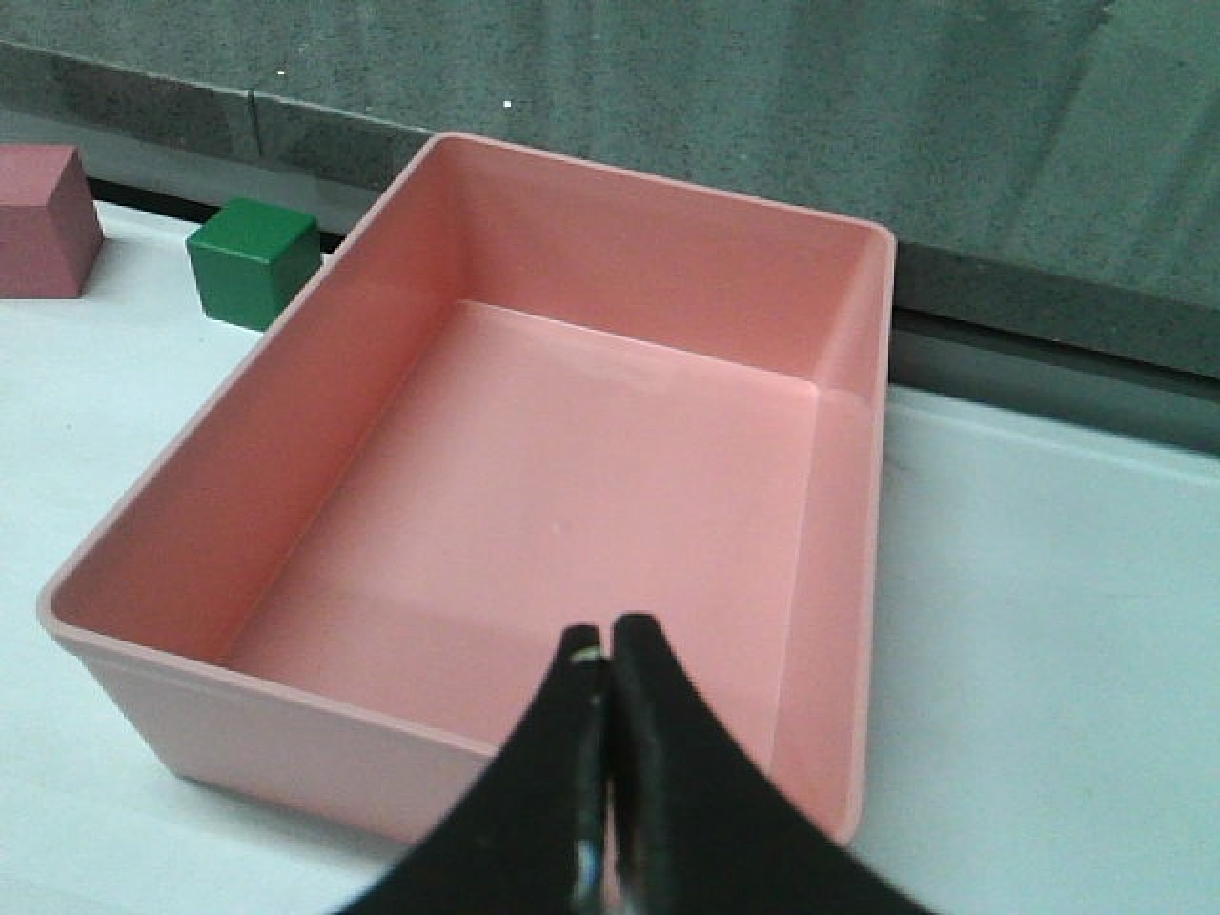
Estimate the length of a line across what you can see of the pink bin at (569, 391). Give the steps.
Actual size: about 25.0 cm
Edge pixels: (150, 470), (875, 514)
Size in the image = sqrt((875 - 150)^2 + (514 - 470)^2) = 726 px
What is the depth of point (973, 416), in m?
0.53
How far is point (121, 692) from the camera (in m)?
0.30
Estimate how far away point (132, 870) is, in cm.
32.0
